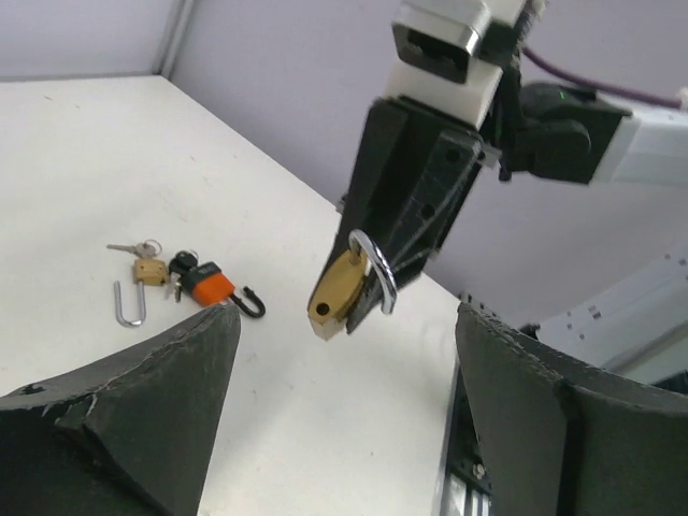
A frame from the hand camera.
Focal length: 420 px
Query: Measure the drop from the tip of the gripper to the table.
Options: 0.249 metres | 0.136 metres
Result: 0.249 metres
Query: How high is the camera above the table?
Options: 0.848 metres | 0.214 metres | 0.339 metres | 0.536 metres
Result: 0.339 metres
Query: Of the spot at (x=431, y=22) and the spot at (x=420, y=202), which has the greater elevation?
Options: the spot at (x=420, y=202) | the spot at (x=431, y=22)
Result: the spot at (x=431, y=22)
